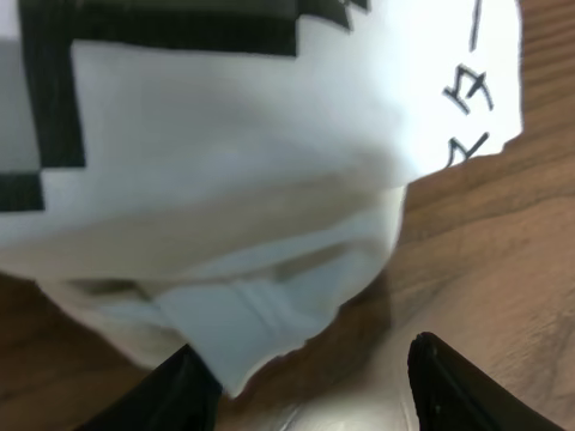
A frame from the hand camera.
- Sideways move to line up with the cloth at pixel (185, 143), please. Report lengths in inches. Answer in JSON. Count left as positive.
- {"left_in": 0.8}
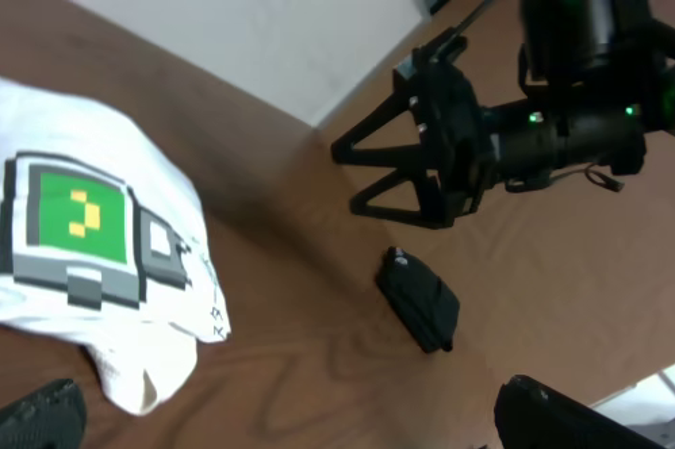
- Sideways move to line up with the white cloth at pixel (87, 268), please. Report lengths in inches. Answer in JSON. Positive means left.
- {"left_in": 4.6}
